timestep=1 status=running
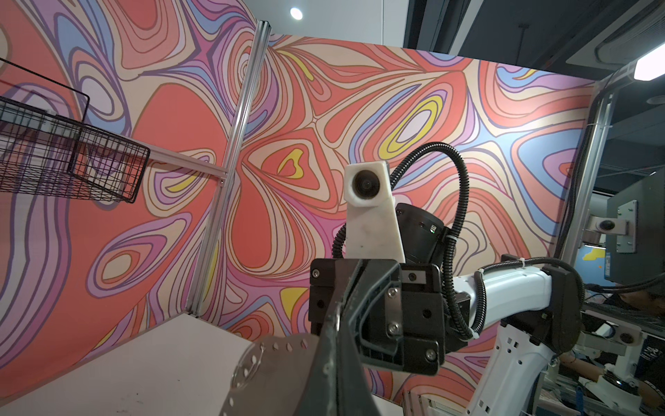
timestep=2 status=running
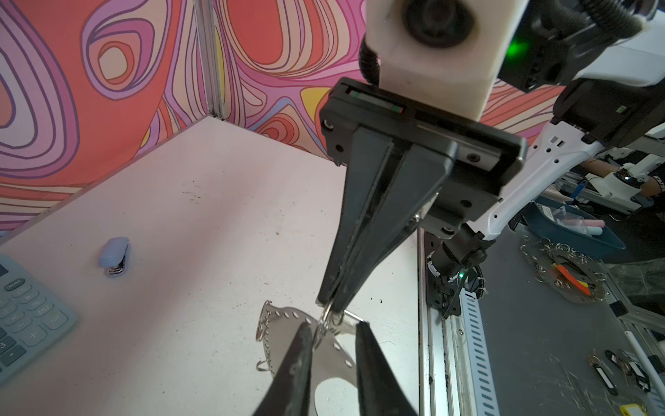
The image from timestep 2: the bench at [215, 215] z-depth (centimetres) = 51
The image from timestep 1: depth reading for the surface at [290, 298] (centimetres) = 76
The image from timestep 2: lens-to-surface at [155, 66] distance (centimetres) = 57
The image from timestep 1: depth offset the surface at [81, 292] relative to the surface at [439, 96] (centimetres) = -20
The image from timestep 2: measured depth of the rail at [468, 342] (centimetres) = 44
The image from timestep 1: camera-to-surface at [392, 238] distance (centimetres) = 19
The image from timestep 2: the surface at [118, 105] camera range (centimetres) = 51
